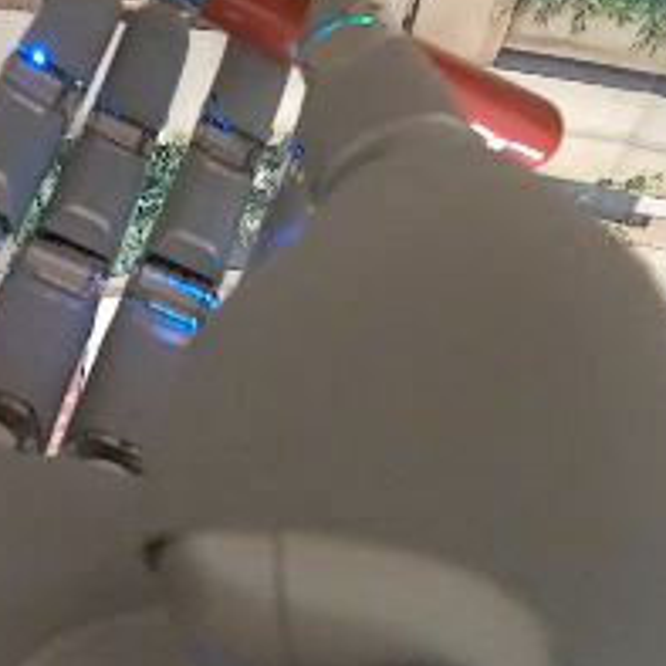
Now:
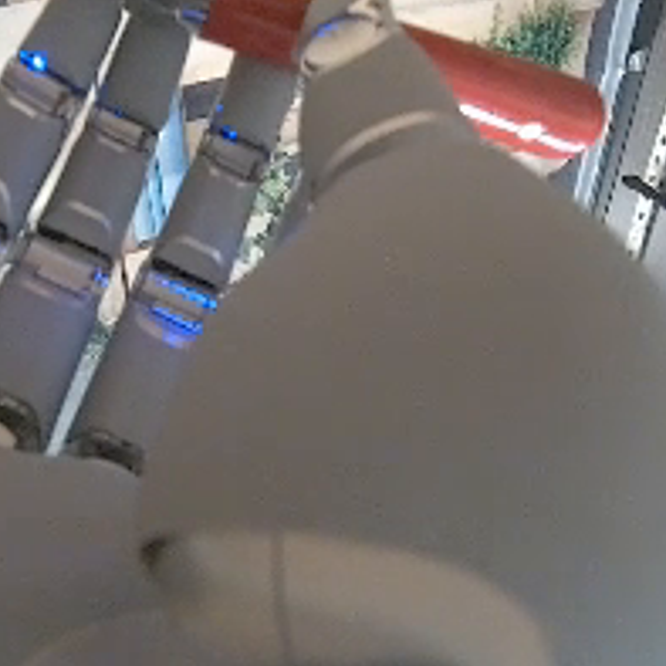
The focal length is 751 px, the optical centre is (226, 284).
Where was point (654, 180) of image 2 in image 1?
out of view
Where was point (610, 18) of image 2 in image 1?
out of view
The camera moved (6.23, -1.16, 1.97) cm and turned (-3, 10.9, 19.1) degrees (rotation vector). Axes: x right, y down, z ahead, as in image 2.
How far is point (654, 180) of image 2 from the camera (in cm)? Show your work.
Match in image 1: out of view, so can't triangulate
Depth by eye ≈ 197.3 cm
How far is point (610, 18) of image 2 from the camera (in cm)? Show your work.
Match in image 1: out of view, so can't triangulate
Depth by eye ≈ 92.0 cm
